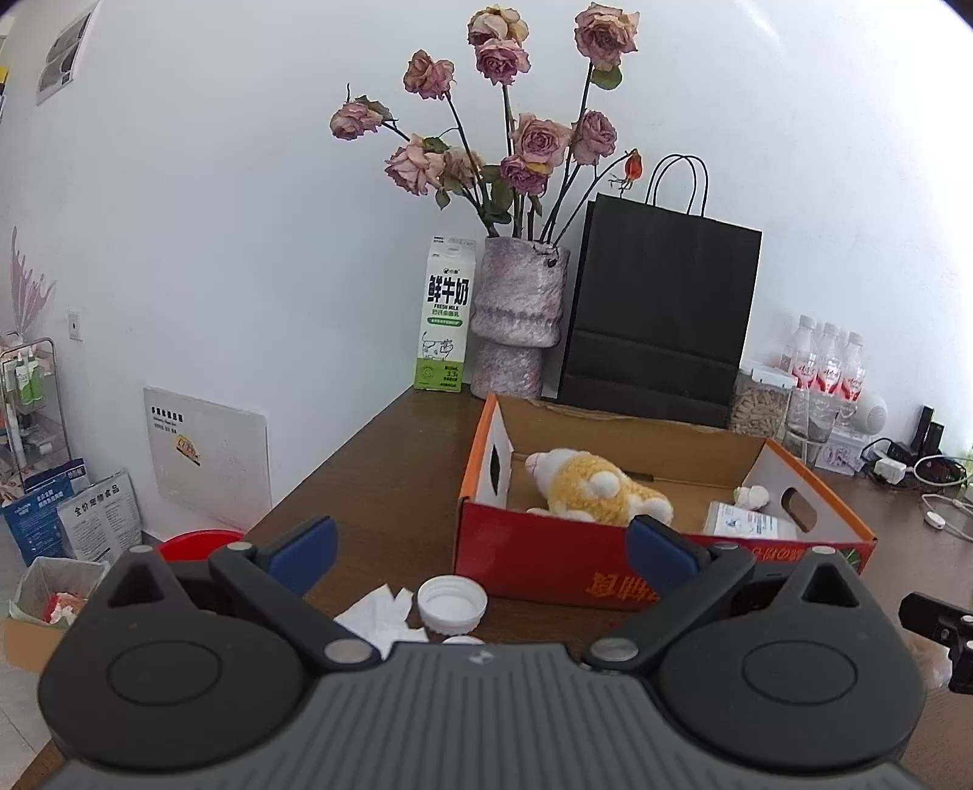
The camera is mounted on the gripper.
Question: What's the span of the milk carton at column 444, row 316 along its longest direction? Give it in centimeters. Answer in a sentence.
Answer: The longest visible dimension of the milk carton at column 444, row 316 is 23.7 centimeters.

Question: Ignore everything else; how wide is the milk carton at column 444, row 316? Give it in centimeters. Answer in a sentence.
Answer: The estimated width of the milk carton at column 444, row 316 is 7.0 centimeters.

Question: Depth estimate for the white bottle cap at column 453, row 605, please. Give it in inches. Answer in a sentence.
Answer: Relative to the camera, the white bottle cap at column 453, row 605 sits at a depth of 10.0 inches.

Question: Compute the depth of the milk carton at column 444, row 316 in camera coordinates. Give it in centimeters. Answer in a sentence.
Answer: The milk carton at column 444, row 316 is at a depth of 67.3 centimeters.

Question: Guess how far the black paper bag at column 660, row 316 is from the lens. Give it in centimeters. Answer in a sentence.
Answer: The distance from the camera to the black paper bag at column 660, row 316 is 60.8 centimeters.

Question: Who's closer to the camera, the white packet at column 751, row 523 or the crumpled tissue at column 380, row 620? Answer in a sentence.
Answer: Of the white packet at column 751, row 523 and the crumpled tissue at column 380, row 620, the shallower in depth is the crumpled tissue.

